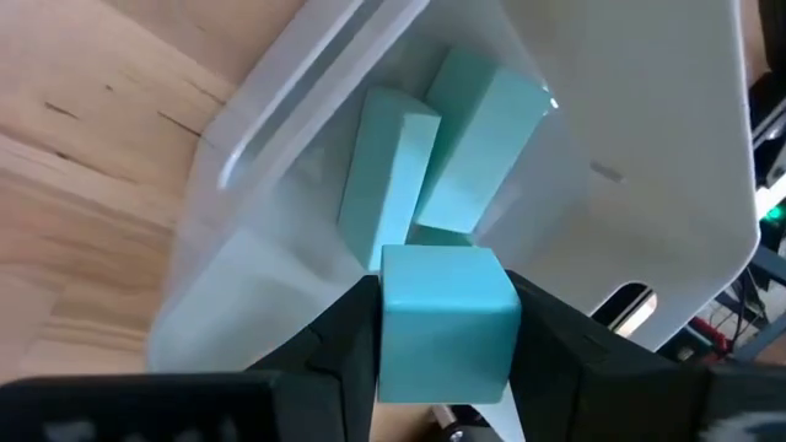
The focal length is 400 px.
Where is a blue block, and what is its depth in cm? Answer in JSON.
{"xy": [451, 307], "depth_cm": 8.5}
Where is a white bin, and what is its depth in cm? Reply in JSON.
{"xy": [620, 209], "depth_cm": 21.6}
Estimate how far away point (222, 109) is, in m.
0.131
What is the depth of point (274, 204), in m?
0.157
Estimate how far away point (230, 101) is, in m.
0.130
